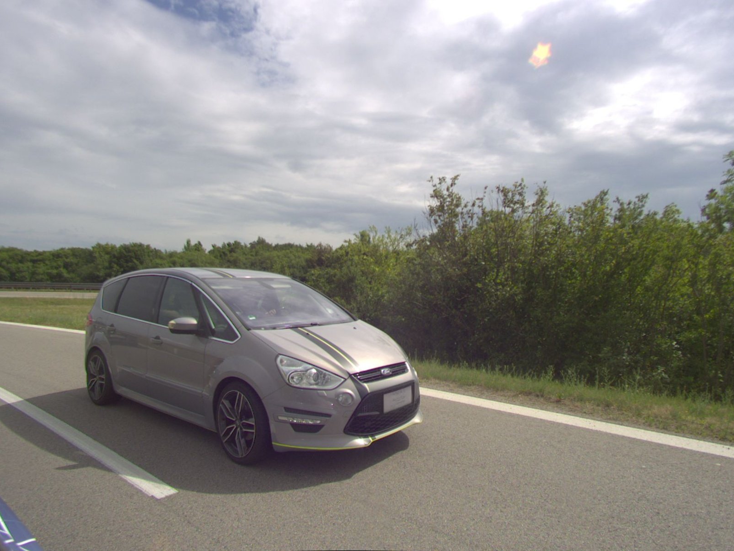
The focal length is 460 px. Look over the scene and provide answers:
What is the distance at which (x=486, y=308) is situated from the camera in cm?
1113

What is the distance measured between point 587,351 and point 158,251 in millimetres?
73739

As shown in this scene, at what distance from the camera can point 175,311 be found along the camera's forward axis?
4.63 metres

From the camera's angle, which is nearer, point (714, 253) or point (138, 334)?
point (138, 334)

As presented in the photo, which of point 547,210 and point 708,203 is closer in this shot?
point 547,210

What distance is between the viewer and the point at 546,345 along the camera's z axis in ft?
38.2

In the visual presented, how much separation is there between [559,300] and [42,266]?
76175mm

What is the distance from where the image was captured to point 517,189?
1203cm

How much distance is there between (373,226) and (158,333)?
14.6m

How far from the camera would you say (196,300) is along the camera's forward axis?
19.8ft

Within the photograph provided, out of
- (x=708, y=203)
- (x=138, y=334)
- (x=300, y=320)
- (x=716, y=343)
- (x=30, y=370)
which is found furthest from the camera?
(x=708, y=203)

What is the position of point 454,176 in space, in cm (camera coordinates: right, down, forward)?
(246, -270, 1292)

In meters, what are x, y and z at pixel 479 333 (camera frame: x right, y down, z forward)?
(2.80, 1.41, 11.56)

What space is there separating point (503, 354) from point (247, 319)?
8549 mm

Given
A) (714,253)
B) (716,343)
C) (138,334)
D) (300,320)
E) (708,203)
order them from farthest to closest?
(708,203), (714,253), (716,343), (300,320), (138,334)

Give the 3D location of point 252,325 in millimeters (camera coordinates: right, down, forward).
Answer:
(-1178, 498, 4671)

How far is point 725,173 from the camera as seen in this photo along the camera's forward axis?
14.9 metres

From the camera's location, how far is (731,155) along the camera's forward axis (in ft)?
51.2

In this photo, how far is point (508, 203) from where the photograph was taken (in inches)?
484

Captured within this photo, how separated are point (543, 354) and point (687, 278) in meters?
3.63

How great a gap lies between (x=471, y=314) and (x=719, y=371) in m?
5.14

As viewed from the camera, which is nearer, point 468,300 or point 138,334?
point 138,334

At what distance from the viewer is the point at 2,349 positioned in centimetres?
994
